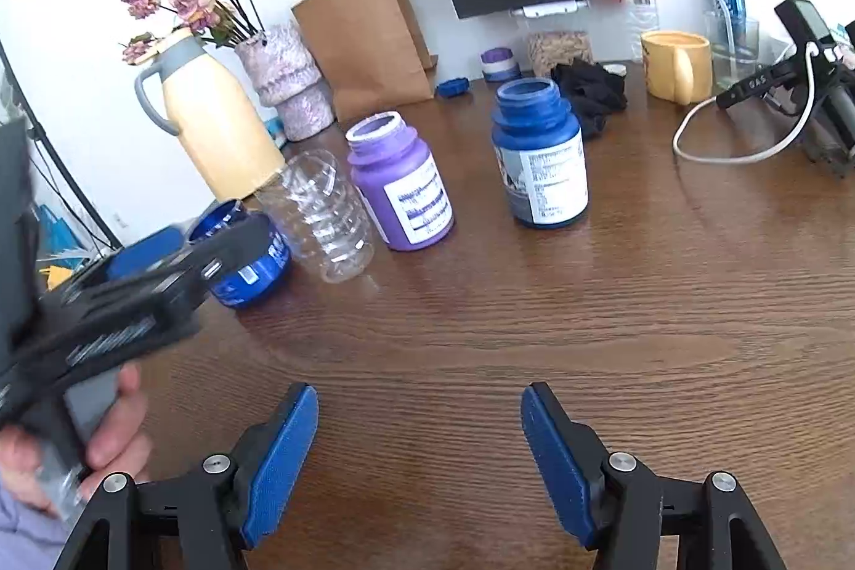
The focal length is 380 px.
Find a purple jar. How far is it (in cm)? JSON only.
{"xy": [393, 168], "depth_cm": 25.1}
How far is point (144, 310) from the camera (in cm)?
9.8
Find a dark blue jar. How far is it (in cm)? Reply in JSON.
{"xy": [536, 135], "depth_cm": 22.0}
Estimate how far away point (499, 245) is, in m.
0.27
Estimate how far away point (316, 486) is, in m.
0.18
